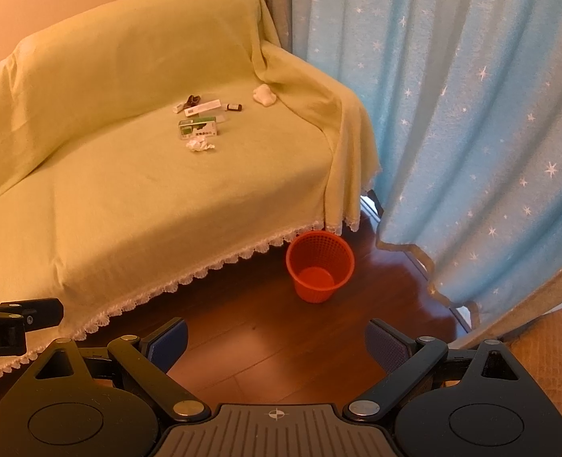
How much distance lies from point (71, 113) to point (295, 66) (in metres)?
0.720

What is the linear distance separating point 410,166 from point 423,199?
9.5cm

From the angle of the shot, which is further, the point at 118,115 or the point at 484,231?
the point at 118,115

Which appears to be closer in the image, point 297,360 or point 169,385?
point 169,385

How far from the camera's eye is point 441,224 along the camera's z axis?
0.742 metres

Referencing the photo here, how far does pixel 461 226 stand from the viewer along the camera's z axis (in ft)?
2.237

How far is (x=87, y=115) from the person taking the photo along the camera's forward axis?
0.761 m

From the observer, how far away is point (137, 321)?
2.572 ft

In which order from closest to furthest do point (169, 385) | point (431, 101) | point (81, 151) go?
point (169, 385) → point (431, 101) → point (81, 151)

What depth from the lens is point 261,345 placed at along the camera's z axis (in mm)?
775

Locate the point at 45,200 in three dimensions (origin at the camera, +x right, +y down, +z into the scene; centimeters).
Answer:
(-67.6, -9.6, 66.1)

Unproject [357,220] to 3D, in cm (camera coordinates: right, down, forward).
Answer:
(22.6, -2.6, 86.2)

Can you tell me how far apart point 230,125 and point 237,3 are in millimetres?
443

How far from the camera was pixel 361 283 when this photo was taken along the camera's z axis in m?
0.911

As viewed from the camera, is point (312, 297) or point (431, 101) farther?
point (312, 297)

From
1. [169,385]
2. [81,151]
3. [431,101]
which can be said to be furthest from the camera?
[81,151]

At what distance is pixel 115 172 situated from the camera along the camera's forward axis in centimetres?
71.1

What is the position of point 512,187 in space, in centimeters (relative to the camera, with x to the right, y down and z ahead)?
(49.9, -9.7, 49.2)

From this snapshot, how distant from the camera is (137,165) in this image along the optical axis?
725mm

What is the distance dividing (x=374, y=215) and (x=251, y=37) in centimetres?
76.7

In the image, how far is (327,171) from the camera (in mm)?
745

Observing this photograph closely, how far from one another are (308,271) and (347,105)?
19.65 inches

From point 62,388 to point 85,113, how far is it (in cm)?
99.4
